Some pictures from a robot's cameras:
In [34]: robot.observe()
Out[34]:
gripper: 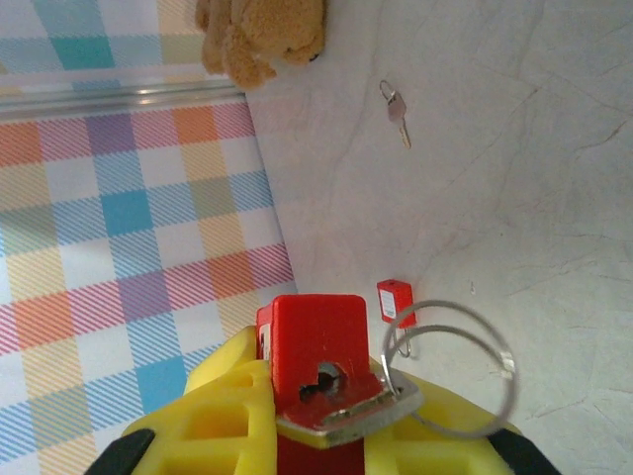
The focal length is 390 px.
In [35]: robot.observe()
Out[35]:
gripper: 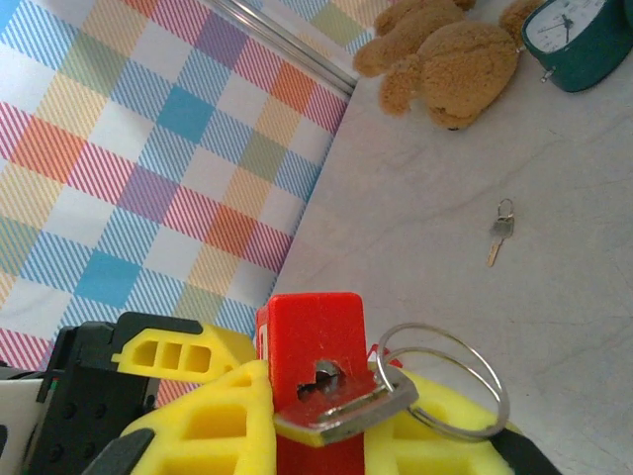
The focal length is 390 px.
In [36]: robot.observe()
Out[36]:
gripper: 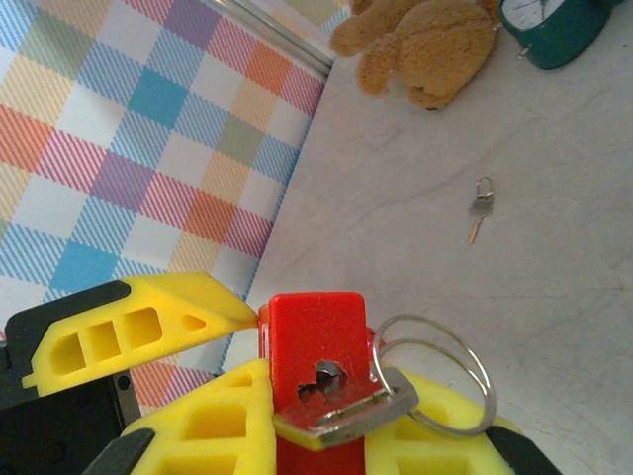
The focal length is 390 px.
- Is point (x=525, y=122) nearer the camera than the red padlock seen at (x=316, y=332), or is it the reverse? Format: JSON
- {"estimate": "red padlock seen at (x=316, y=332)"}
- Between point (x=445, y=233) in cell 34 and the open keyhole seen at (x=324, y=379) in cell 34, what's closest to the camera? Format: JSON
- {"estimate": "open keyhole seen at (x=324, y=379) in cell 34"}
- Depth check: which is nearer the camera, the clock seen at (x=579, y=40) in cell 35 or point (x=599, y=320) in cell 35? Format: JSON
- {"estimate": "point (x=599, y=320) in cell 35"}
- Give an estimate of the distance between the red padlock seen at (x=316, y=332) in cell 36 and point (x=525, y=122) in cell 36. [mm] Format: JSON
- {"estimate_mm": 393}
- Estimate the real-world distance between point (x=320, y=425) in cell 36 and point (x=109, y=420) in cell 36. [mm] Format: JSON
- {"estimate_mm": 121}
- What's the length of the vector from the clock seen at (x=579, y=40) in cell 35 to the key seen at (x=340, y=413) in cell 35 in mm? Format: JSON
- {"estimate_mm": 400}
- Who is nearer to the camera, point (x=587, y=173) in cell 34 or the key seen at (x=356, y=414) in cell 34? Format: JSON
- {"estimate": "key seen at (x=356, y=414) in cell 34"}
